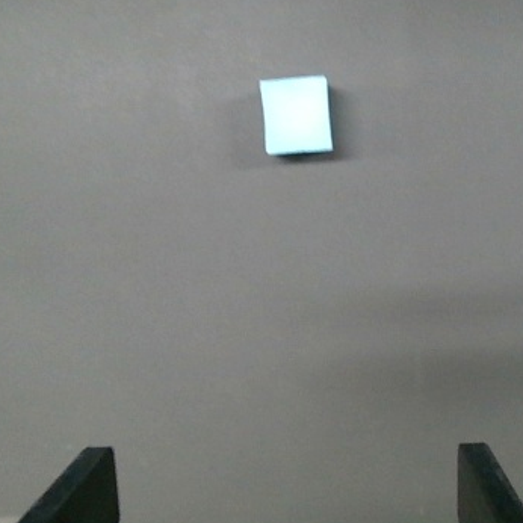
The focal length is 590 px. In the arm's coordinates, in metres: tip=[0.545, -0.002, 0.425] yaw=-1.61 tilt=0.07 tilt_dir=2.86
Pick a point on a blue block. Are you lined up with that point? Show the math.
Blue block: pixel (297, 100)
Spot straight below the gripper: (323, 258)
Error right in the picture ~ -0.019 m
Error up in the picture ~ 0.147 m
Picture right, in the arm's axes = (cos(yaw), sin(yaw)) = (cos(-1.61), sin(-1.61)) = (-0.039, -0.999)
Picture up, in the arm's axes = (-sin(yaw), cos(yaw)) = (0.999, -0.039)
Move = error right * picture right + error up * picture up = -0.019 * (-0.039, -0.999) + 0.147 * (0.999, -0.039) = (0.148, 0.013) m
New position = tip + move = (0.545, -0.002) + (0.148, 0.013) = (0.693, 0.011) m
Length of the move = sqrt(0.148**2 + 0.013**2) = 0.149 m
Lined up (within 0.02 m)? 0.149 >= 0.02, so no
